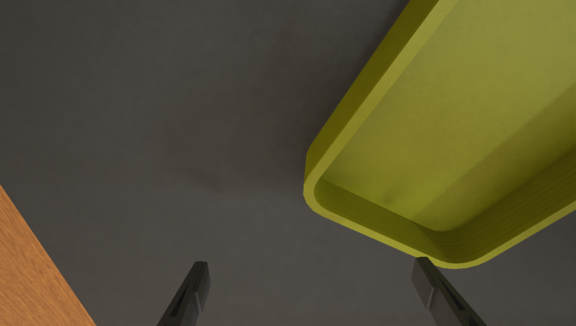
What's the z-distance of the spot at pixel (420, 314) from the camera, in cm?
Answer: 24.0 cm
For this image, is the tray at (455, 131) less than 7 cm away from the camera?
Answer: No
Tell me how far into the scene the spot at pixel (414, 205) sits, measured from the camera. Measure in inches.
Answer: 6.5 in
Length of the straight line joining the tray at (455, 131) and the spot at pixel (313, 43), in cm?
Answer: 7.7 cm
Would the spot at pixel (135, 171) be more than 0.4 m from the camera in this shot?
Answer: No
